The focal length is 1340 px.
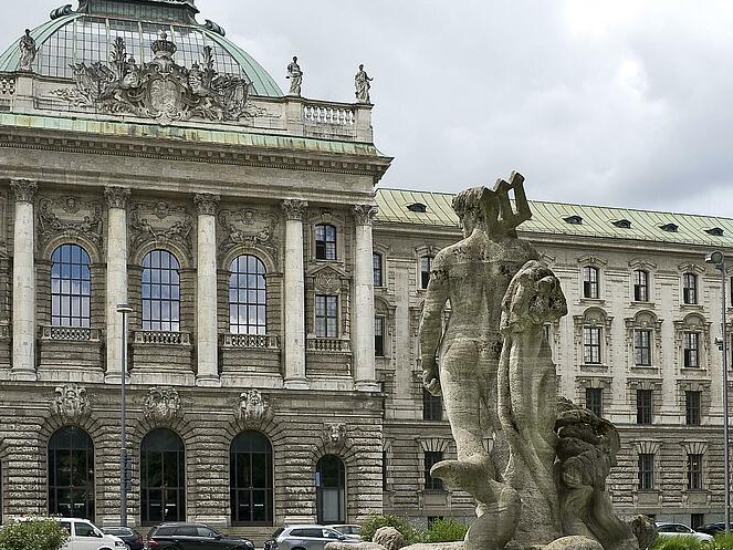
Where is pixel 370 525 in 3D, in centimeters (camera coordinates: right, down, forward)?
(15, 817, 4380)

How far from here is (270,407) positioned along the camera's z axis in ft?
208

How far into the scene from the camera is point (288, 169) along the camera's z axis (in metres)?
65.3

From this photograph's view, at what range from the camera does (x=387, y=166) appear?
66737mm

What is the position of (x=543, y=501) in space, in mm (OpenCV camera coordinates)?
(2030, 2602, 15308)

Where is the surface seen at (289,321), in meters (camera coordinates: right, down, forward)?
(-3.70, 2.23, 64.41)

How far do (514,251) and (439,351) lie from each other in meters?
1.54

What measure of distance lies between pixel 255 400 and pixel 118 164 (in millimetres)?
12760

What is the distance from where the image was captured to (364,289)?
217 ft

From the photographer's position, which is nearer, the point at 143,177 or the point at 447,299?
the point at 447,299

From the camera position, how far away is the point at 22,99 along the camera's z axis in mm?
63277

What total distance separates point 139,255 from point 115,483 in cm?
1078

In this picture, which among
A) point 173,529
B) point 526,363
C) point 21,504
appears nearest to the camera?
point 526,363

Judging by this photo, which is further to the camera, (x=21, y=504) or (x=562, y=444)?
(x=21, y=504)

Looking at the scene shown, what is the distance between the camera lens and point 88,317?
63.1 m

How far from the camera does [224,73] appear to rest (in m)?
67.3

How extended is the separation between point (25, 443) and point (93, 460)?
10.1 ft

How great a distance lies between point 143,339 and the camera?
62987 mm

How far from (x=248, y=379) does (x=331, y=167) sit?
1109 centimetres

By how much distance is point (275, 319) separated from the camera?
65.1 metres

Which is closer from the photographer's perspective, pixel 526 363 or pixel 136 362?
pixel 526 363

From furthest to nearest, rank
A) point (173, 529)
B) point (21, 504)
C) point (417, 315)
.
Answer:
point (417, 315) > point (21, 504) > point (173, 529)

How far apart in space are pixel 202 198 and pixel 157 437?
37.4 ft
